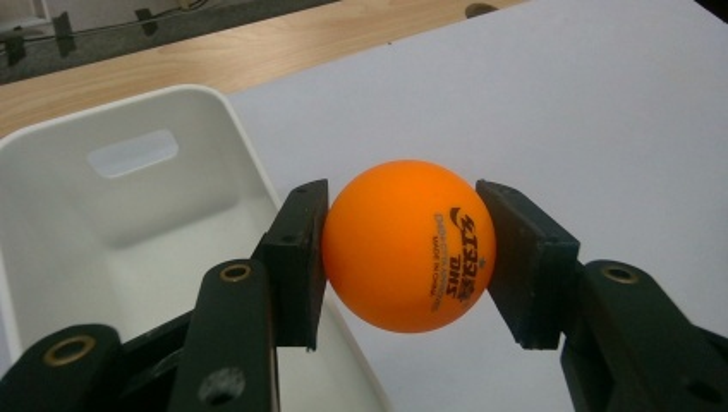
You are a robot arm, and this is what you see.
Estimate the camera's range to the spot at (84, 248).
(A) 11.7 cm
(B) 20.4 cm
B
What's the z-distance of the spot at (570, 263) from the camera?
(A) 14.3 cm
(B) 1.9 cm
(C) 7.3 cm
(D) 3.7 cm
C
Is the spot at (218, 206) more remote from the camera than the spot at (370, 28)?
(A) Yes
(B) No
B
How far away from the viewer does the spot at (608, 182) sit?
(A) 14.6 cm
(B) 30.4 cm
B
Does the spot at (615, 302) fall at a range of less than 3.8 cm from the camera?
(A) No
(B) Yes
A
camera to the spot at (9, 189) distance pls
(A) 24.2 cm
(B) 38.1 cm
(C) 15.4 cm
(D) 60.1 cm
C
